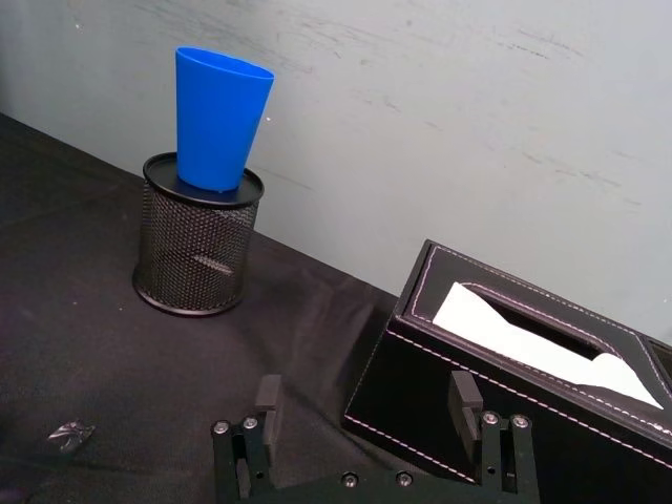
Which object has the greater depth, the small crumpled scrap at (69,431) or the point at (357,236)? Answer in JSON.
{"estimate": "point at (357,236)"}
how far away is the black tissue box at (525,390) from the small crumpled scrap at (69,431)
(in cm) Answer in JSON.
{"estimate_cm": 23.8}
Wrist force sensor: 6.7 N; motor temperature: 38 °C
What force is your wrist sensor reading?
My wrist force sensor is reading 6.7 N.
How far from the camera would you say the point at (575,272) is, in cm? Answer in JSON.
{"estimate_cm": 66.1}
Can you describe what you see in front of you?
A blue cup is resting on an upturned black mesh holder, and a black box with light stitching and white tissue showing sits to the right. They are on a dark cloth surface against a pale grey wall. A small crumpled clear scrap lies on the cloth at the left, and your two gripper fingers are at the bottom.
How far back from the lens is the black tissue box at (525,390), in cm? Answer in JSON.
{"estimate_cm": 21.2}
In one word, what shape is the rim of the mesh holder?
Round
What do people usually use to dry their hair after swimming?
A towel
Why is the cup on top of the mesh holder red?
The cup on the mesh holder is actually blue, not red.
